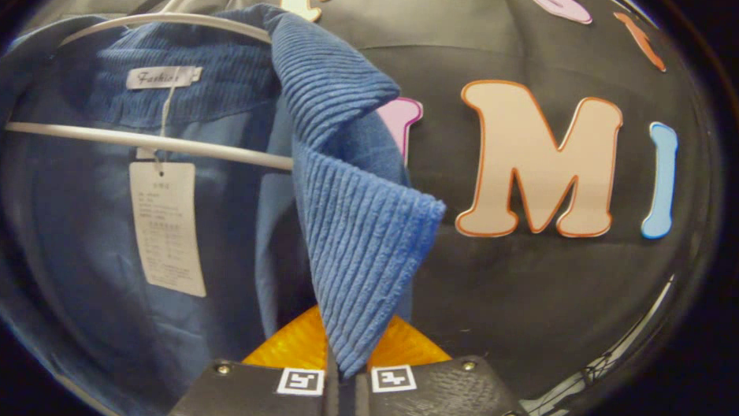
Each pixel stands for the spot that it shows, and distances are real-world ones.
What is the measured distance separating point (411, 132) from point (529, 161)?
0.696 ft

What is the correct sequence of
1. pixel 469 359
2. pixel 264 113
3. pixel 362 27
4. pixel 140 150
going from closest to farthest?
pixel 469 359 < pixel 140 150 < pixel 264 113 < pixel 362 27

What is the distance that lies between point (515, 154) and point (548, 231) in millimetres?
165

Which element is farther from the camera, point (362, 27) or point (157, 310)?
point (362, 27)

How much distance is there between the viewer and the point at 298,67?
3.31 inches

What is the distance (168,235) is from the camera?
4.02 inches

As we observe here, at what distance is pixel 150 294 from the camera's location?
10.4 centimetres

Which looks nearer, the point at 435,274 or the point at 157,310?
the point at 157,310

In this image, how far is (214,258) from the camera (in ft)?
0.377

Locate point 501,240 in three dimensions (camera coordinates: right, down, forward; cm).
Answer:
(23.0, 6.6, 39.3)

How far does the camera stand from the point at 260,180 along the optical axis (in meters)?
0.127

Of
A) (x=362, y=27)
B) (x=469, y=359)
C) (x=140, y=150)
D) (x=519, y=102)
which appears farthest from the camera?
(x=362, y=27)

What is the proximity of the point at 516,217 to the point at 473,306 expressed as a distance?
0.200m

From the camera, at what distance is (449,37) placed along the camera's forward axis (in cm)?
36.6

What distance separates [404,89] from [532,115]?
234 mm

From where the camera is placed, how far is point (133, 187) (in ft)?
0.297

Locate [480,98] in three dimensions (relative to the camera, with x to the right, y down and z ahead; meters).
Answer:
(0.189, -0.199, 0.349)

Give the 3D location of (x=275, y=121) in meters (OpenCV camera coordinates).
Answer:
(-0.053, -0.056, 0.129)

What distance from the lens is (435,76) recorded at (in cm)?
38.5

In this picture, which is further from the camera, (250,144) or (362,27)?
(362,27)

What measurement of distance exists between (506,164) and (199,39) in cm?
41.9

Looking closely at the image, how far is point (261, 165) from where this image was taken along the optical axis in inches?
4.88

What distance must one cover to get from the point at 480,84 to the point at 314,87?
378 millimetres
